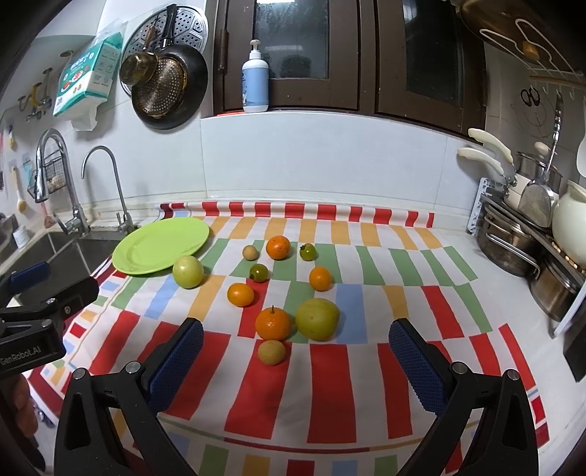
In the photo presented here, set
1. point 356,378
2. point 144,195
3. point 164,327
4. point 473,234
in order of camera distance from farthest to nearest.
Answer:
point 144,195 → point 473,234 → point 164,327 → point 356,378

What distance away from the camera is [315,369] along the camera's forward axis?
0.707 ft

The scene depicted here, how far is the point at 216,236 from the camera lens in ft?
1.490

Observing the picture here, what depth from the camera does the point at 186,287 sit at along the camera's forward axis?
0.307 metres

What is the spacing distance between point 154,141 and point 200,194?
206 mm

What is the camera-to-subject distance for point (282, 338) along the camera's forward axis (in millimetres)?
236

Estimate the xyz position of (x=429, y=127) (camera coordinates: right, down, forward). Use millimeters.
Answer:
(345, -324, 446)

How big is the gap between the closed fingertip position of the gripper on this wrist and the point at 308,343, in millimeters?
135

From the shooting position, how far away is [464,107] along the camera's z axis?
397 millimetres

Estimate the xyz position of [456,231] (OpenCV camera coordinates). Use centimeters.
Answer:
(44.1, -5.7, 50.9)

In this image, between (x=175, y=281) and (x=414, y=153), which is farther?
(x=414, y=153)

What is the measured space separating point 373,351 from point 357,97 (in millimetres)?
535

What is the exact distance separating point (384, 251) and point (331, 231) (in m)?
0.122

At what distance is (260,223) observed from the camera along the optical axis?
1.662 feet

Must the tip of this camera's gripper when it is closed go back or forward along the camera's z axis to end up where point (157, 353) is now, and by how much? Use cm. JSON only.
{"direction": "back", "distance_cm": 5.9}

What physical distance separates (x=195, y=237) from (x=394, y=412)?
44.2 cm

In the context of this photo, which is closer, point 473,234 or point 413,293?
point 413,293

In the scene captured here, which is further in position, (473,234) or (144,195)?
(144,195)

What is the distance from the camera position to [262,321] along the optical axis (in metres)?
0.236

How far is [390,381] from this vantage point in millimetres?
196

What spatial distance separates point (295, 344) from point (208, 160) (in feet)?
1.512

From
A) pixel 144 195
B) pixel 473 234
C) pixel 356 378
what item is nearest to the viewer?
pixel 356 378

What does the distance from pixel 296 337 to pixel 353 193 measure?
0.378m

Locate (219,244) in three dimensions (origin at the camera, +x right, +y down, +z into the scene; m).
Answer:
(-0.152, -0.016, 0.426)

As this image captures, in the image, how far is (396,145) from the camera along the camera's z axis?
0.438 meters

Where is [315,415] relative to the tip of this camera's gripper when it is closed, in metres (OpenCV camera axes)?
(0.017, 0.116, 0.040)

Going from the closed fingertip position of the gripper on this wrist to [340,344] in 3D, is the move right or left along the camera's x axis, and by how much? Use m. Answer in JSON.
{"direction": "right", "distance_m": 0.049}
